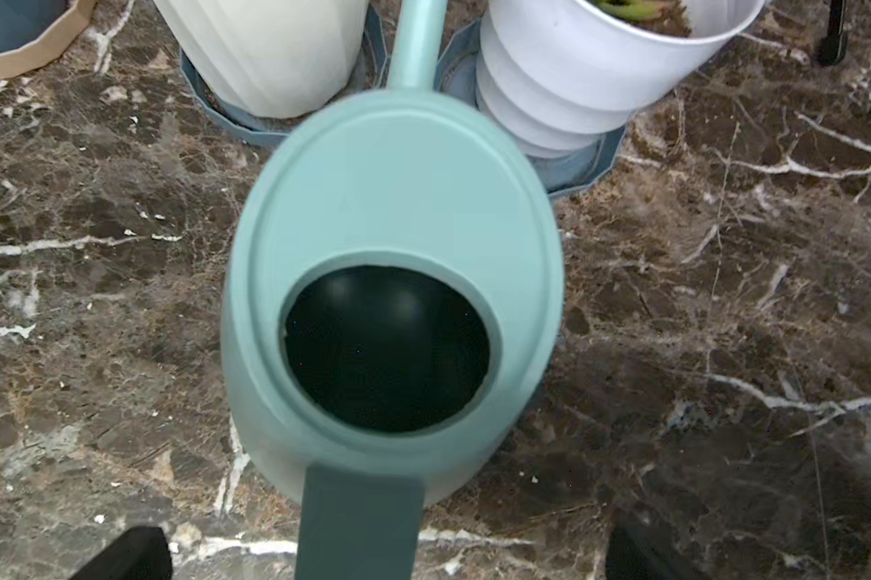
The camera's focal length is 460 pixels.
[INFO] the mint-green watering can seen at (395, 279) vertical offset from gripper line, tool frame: Up: 3.8 cm.
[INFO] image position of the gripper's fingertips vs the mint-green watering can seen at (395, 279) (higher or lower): Lower.
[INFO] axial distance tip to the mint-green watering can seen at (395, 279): 3.9 cm.
